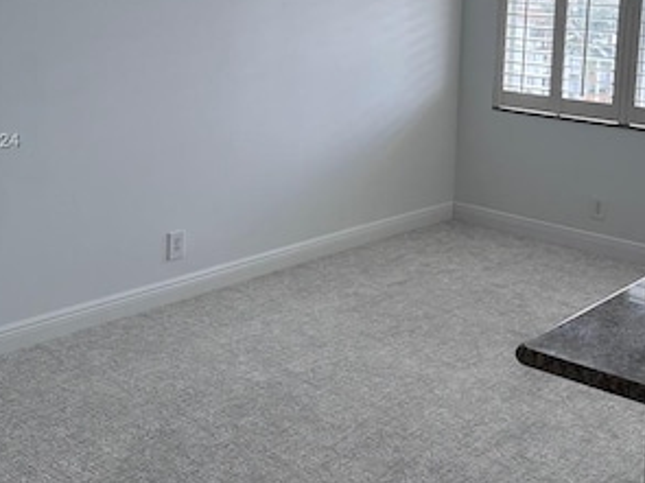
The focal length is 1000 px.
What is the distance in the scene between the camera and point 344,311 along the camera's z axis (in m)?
4.67

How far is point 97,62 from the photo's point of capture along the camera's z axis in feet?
13.8

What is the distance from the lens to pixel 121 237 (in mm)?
4507

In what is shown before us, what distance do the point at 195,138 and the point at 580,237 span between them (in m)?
2.35

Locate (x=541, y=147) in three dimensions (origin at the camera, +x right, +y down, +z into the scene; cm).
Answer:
(129, -55, 579)

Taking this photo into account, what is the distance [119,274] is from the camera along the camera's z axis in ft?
14.9

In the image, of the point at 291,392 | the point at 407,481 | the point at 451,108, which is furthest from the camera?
the point at 451,108

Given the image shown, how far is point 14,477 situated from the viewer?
10.7ft

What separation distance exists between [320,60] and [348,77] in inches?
9.8

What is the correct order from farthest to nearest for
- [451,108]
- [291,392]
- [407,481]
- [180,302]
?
1. [451,108]
2. [180,302]
3. [291,392]
4. [407,481]

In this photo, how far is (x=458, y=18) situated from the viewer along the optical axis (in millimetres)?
5984

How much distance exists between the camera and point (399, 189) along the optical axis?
5.90 meters

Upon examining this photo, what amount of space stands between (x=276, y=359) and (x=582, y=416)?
124 cm

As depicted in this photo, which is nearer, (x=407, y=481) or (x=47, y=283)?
(x=407, y=481)

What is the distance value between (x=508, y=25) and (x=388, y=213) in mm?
1332

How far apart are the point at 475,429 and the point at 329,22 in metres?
2.47

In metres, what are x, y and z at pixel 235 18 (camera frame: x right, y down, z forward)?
(-0.41, -1.05, 4.70)

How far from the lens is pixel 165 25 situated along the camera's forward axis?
4.41 m

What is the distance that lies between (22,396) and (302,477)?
3.85 ft

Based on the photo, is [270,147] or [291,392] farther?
[270,147]

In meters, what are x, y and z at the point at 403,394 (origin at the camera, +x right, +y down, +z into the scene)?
(0.31, 0.57, 3.80)

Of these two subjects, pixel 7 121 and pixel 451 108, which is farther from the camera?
pixel 451 108

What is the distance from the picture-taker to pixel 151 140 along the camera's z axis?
14.8 feet
